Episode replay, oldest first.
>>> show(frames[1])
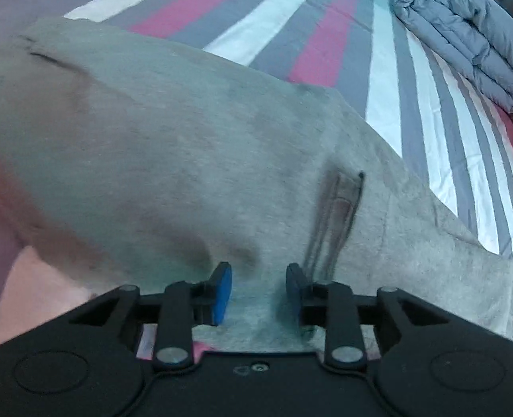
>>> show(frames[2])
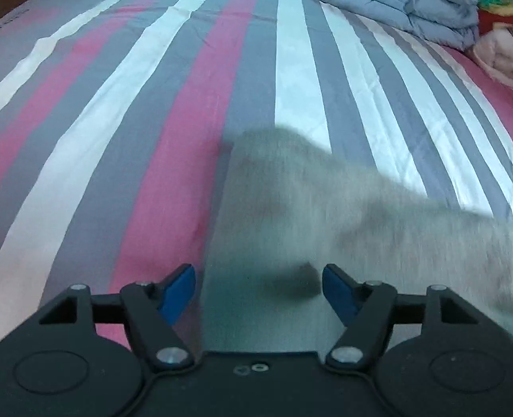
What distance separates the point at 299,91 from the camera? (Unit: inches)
That's 13 inches.

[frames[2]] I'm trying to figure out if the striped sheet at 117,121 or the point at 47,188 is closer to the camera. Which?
The point at 47,188 is the nearer one.

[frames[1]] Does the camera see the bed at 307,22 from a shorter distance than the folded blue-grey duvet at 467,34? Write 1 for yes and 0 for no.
1

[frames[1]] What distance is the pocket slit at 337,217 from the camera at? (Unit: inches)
9 inches.

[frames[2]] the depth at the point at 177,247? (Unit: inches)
About 8 inches from the camera.

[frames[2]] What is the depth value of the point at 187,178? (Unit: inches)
About 9 inches.

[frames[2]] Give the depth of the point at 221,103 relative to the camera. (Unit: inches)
About 11 inches.

